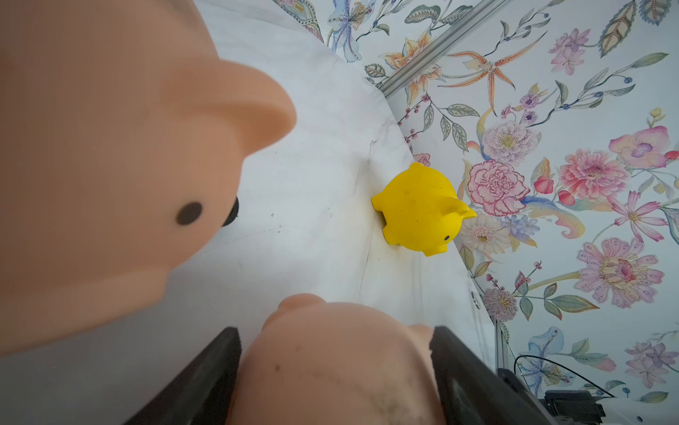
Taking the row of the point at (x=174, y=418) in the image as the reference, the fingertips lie above it.
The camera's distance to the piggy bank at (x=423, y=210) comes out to 29.8 centimeters.
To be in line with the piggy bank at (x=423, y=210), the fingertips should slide 10.8 centimeters right.
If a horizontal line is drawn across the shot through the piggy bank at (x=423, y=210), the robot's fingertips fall below it.
